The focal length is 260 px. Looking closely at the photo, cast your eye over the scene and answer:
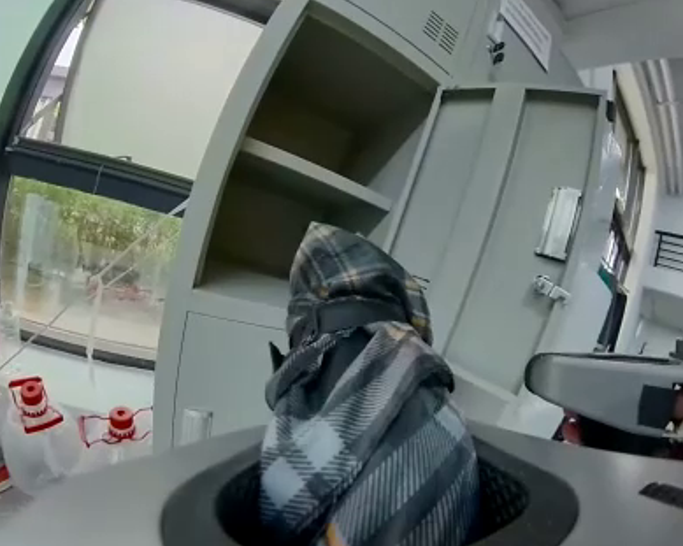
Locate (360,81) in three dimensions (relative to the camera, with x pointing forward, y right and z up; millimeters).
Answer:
(460, 32, 374)

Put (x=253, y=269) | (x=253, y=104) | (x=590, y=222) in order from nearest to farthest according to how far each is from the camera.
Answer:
(x=590, y=222), (x=253, y=104), (x=253, y=269)

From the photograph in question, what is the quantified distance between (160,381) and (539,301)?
0.494m

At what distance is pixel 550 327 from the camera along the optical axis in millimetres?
236

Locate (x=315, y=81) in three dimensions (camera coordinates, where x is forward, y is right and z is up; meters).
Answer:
(0.524, -0.063, 0.423)

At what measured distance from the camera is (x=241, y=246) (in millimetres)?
701

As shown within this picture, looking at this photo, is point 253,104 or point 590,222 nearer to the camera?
point 590,222

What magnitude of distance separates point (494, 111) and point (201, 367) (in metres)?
0.548

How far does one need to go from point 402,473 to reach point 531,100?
46.0 centimetres

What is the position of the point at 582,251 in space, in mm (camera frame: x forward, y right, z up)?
(230, 266, 29)

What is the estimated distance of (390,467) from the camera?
2.69 inches

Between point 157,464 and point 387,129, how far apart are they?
2.109 feet

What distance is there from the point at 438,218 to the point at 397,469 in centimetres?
35.1

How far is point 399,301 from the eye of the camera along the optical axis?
0.118 m

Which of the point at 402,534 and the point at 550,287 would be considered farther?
the point at 550,287

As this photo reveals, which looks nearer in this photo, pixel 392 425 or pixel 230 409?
pixel 392 425

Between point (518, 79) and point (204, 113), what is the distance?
1.035m

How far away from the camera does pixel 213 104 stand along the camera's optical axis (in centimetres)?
90.5

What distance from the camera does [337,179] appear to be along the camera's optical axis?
0.406m

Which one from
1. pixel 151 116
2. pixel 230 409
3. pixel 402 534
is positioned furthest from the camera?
pixel 151 116

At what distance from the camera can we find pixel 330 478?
67mm

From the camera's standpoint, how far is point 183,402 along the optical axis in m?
0.327

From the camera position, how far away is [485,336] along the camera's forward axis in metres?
0.293
